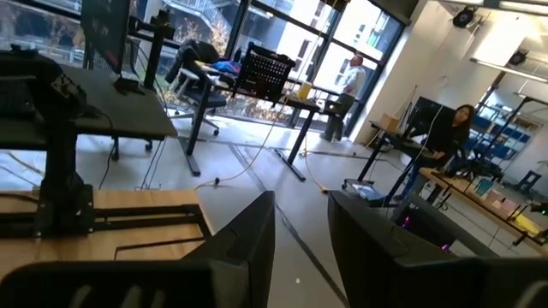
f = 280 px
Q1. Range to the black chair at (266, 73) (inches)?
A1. 106.4 in

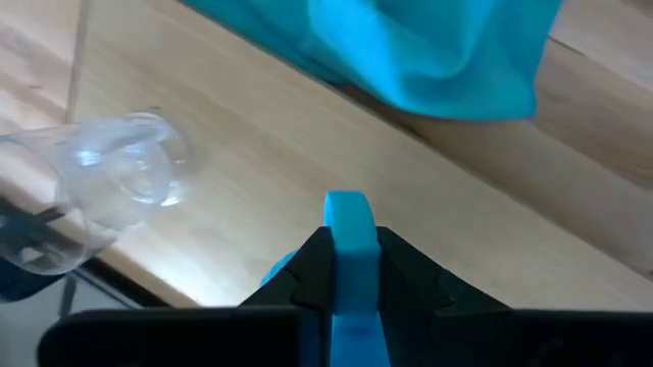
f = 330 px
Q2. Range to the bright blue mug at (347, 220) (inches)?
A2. 3.9 in

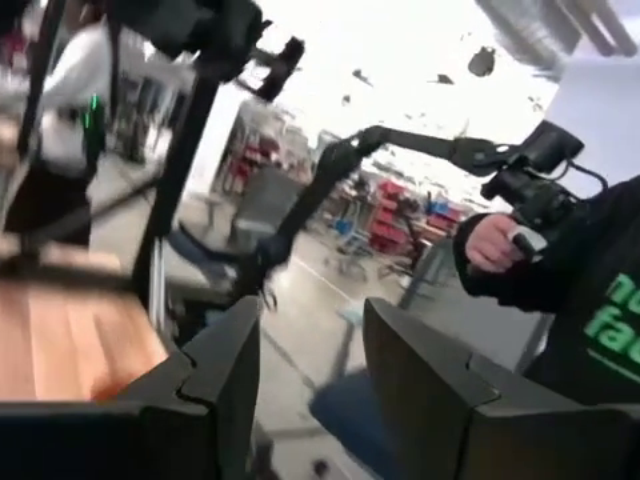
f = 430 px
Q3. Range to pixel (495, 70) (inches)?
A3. 152.4 in

